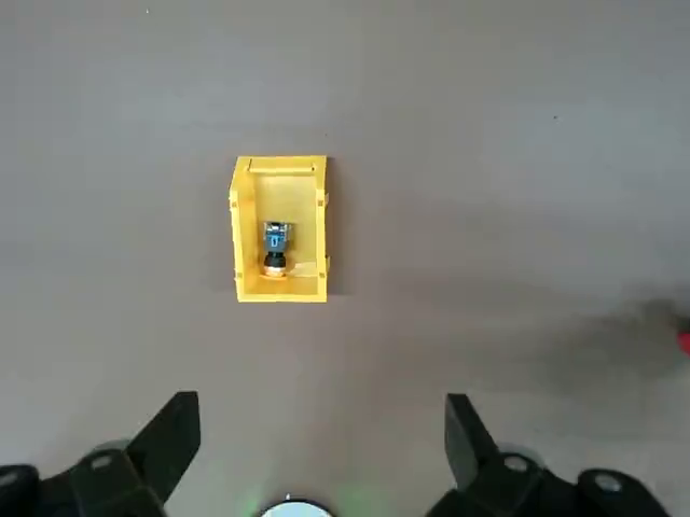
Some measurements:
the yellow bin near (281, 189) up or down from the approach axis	up
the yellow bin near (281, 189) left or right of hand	left
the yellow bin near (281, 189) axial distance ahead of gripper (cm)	41.6
